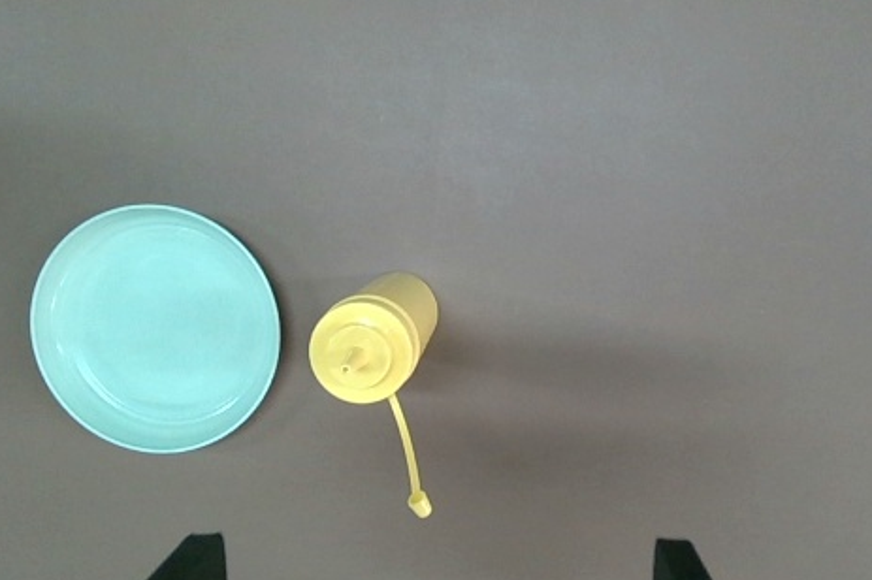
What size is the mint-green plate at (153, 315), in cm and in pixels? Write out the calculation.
True span ~ 19.6 cm
Edges: (31, 329), (279, 329)
Span in pixels = 279 - 31 = 248 px
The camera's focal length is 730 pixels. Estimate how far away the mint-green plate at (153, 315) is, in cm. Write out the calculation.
Depth = focal length * true span / span in pixels = 730 * 19.6 / 248 = 57.7 cm
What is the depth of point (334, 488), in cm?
60.8
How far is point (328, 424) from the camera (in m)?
0.602
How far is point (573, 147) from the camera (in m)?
0.574
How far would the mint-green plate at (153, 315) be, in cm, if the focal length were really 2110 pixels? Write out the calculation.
Depth = focal length * true span / span in pixels = 2110 * 19.6 / 248 = 166.8 cm
